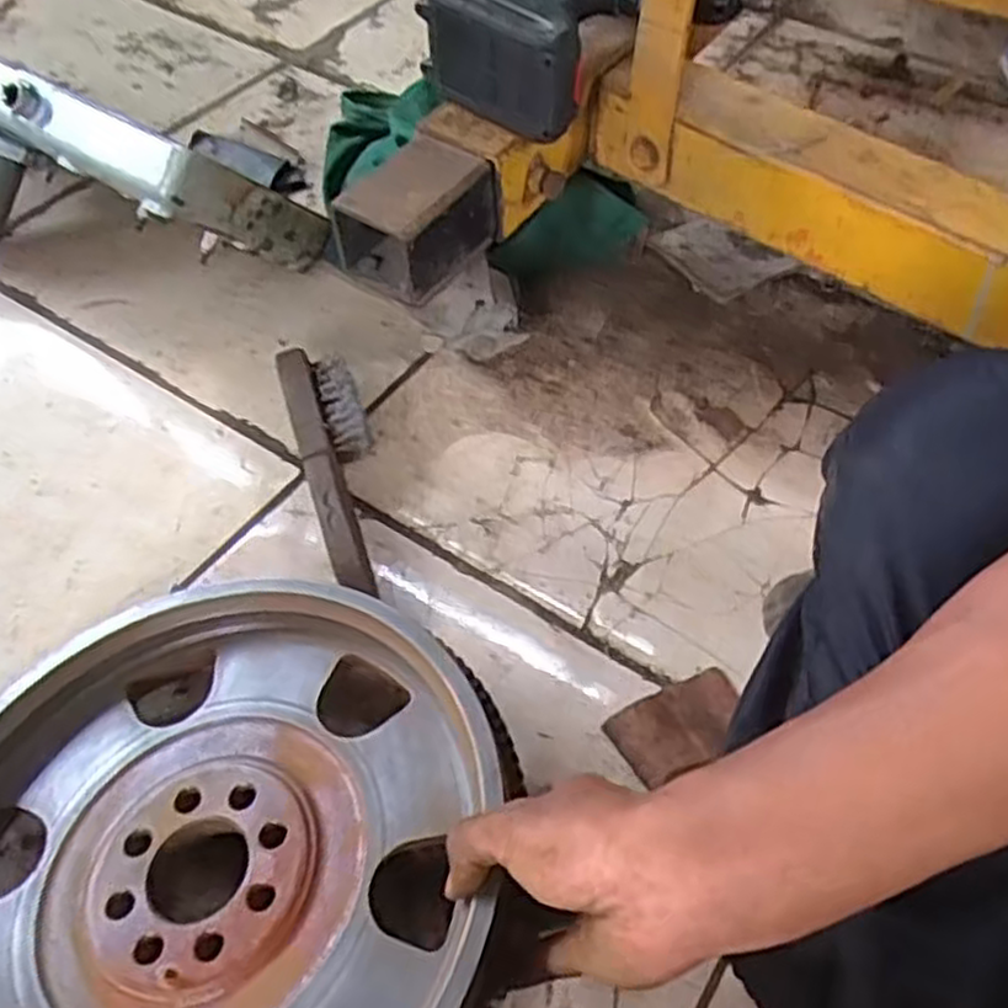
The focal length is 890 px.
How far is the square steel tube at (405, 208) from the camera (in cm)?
63.0
